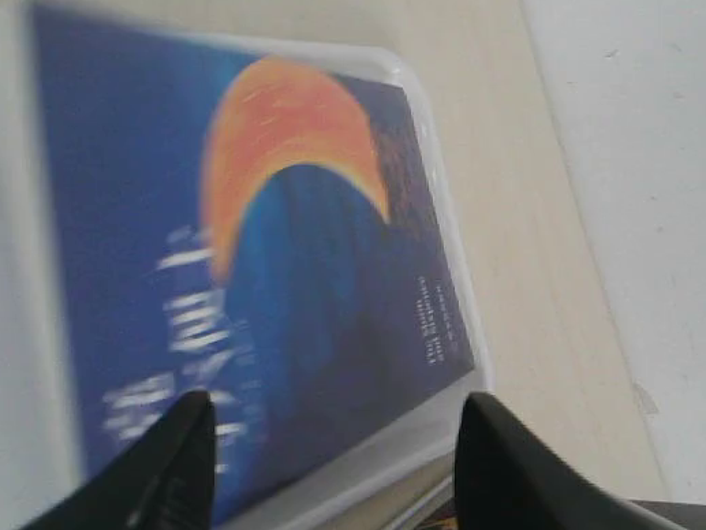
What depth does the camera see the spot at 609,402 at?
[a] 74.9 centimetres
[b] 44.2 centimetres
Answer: [b]
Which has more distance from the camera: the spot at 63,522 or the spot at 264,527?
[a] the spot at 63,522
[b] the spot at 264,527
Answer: [b]
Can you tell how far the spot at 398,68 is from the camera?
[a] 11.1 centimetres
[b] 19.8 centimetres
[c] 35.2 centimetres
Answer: [c]
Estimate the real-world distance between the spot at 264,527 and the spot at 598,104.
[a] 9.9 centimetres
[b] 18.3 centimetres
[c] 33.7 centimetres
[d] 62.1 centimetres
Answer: [c]
